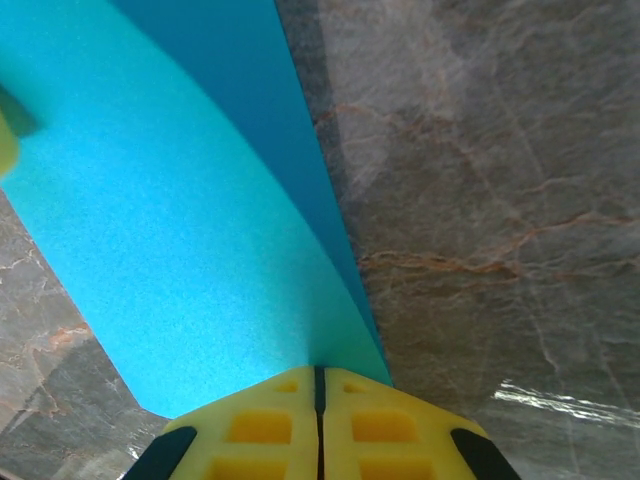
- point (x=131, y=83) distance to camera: 7.0 cm
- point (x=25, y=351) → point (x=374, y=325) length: 16.4 cm
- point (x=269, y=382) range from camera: 7.9 cm
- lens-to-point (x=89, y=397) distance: 16.0 cm
